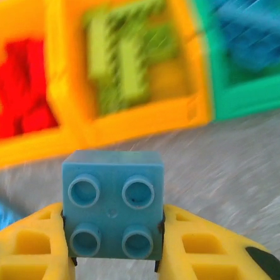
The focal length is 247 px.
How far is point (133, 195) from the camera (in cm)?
8.0
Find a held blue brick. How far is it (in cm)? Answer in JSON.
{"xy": [113, 204], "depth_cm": 8.0}
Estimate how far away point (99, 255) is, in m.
0.082
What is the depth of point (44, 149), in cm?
24.4
